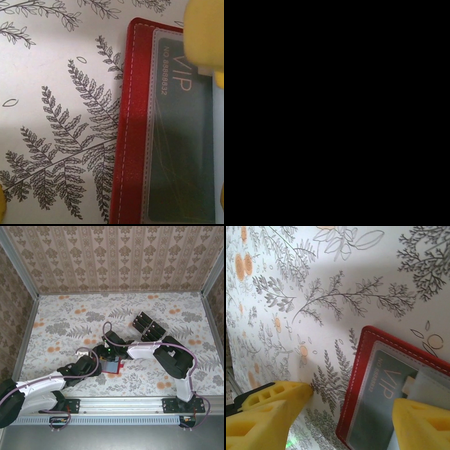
Relative to the gripper's fingertips, the small red leather-like folding wallet at [129, 142] is positioned 0.8 centimeters right, 1.3 centimeters up and 1.5 centimeters forward.
